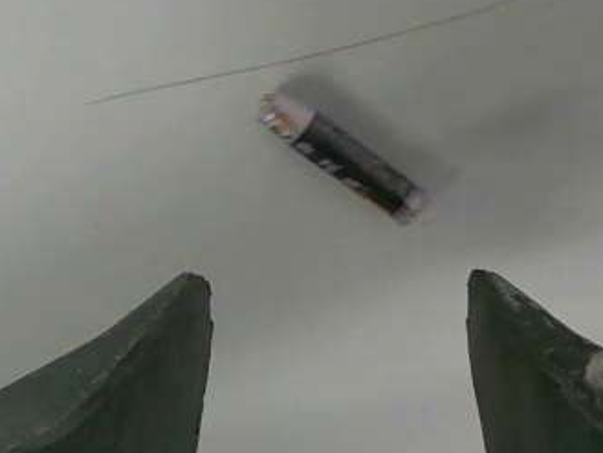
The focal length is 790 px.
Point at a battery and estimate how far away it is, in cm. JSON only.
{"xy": [330, 147], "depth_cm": 17.5}
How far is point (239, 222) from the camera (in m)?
0.189
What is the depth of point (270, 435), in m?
0.214
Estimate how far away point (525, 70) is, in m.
0.176
